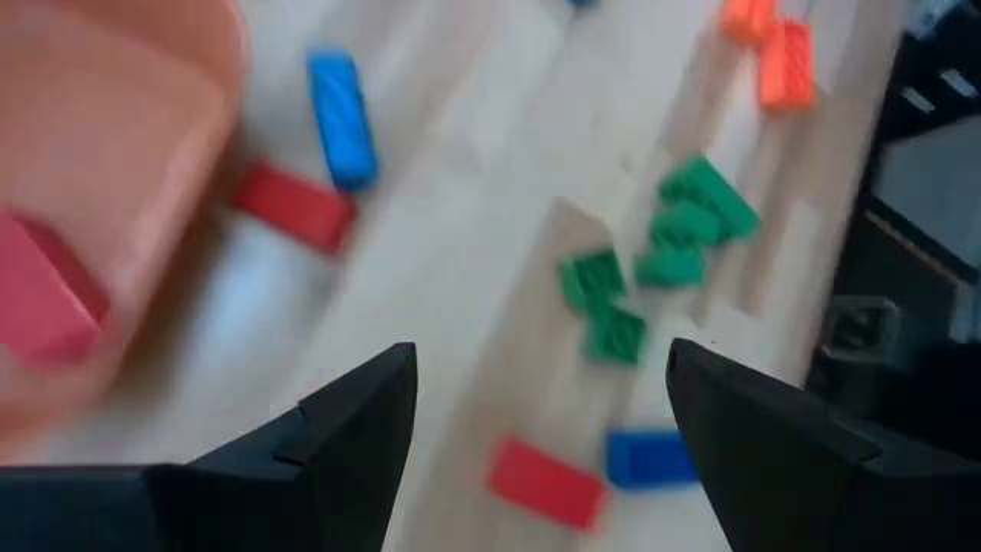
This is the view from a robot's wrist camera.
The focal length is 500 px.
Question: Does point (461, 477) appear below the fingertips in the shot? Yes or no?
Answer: Yes.

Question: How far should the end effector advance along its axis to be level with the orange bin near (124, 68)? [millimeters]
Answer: Around 167 mm forward.

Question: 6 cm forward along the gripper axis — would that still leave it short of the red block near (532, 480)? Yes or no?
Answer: yes

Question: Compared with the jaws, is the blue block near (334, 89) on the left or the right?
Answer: Left, I think.

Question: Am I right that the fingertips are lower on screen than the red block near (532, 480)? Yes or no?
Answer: No.

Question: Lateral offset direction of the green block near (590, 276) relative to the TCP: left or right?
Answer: From what I can see, right.

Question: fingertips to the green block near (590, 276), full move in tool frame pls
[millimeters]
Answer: Go 46 mm right, 42 mm down and 181 mm forward.

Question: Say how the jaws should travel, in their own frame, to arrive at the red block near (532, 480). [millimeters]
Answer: The TCP reaches the red block near (532, 480) after a tool-frame translation of 9 mm right, 132 mm down and 113 mm forward.

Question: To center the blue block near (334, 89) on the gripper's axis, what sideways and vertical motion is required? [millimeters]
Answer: In the gripper frame, pointing the fingers straight at the blue block near (334, 89) calls for a shift of 91 mm left and 61 mm up.

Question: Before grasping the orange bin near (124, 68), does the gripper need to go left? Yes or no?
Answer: yes

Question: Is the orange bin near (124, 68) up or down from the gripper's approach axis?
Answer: In the end effector's frame, pointing straight at the orange bin near (124, 68) requires the gripper to move up.

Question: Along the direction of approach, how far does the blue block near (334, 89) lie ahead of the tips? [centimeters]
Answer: About 16.9 cm along the axis.

